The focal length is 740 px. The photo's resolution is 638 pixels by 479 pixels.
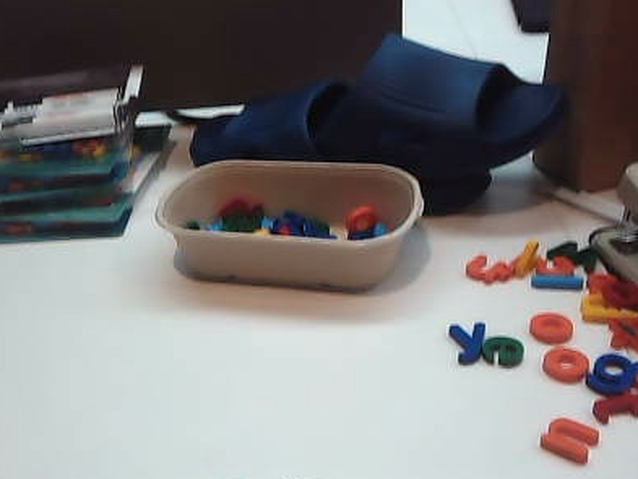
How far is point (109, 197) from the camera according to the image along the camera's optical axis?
623mm

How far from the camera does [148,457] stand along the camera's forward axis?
1.296 ft

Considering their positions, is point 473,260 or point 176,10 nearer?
point 473,260

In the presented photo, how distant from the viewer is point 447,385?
0.43 m

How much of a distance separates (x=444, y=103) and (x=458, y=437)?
0.26 m

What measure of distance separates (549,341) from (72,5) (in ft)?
1.76

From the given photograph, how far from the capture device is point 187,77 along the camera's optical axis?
29.62 inches

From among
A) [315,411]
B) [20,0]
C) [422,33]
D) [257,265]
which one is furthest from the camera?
[422,33]

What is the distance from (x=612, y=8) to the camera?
1.759ft

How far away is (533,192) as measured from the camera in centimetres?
61.9

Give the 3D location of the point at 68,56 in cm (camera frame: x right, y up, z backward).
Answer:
(-25.1, 18.4, -73.7)

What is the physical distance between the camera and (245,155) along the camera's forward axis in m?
0.64

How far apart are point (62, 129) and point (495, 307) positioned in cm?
39.6

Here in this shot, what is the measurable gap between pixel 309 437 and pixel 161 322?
15.1cm

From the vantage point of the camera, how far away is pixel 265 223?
588 millimetres

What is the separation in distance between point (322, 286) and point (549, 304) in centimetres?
15.0

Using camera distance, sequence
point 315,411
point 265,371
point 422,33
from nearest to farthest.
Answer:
1. point 315,411
2. point 265,371
3. point 422,33

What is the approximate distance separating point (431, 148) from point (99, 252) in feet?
0.89

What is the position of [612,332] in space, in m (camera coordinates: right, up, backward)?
(0.178, -0.057, -0.465)

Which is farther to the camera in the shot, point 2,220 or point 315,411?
point 2,220

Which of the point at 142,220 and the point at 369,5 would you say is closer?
the point at 142,220

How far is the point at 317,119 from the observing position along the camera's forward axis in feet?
2.08

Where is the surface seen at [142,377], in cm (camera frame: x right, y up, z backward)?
(-11.1, -8.6, -45.2)
